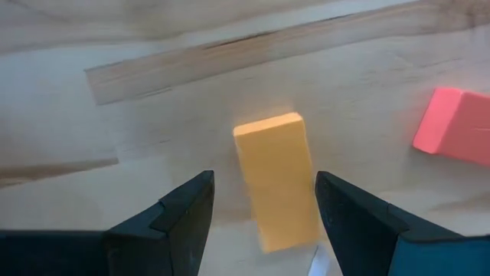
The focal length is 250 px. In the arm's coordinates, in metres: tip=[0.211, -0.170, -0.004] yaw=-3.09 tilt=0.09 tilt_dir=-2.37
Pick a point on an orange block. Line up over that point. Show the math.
Orange block: pixel (277, 180)
Spot straight below the gripper: (268, 181)
Gap right in the picture ≈ 0.004 m
Gap up in the picture ≈ 0.000 m
Picture right, in the arm's axes = (cos(yaw), sin(yaw)) = (cos(-3.09), sin(-3.09)) = (-0.999, -0.052)
Picture up, in the arm's axes = (-sin(yaw), cos(yaw)) = (0.052, -0.999)
Move = gap right · picture right + gap up · picture up = 0.004 · (-0.999, -0.052) + 0.000 · (0.052, -0.999) = (-0.004, 0.000) m
New position = tip + move = (0.211, -0.170) + (-0.004, 0.000) = (0.207, -0.170) m
Length of the move = √((-0.004)² + 0.000²) = 0.004 m
Lined up already (within 0.02 m)? 0.004 < 0.02, so yes
